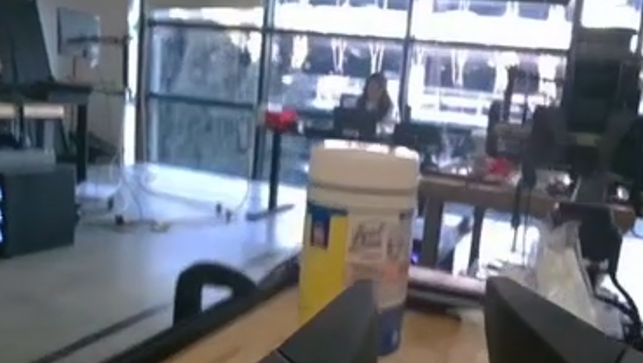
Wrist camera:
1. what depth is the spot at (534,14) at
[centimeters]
The camera is 427.0 cm from the spot at (534,14).
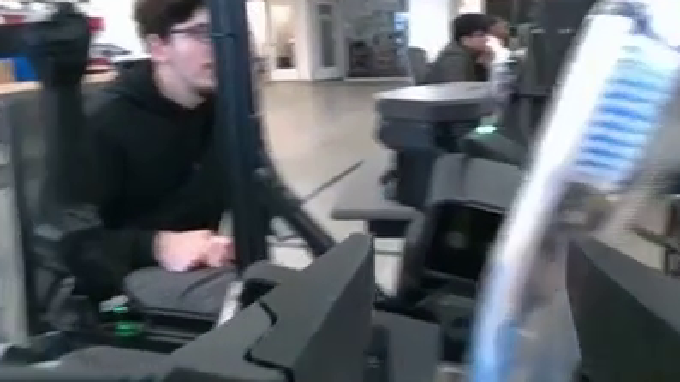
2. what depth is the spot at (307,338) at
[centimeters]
The camera is 6.8 cm from the spot at (307,338).
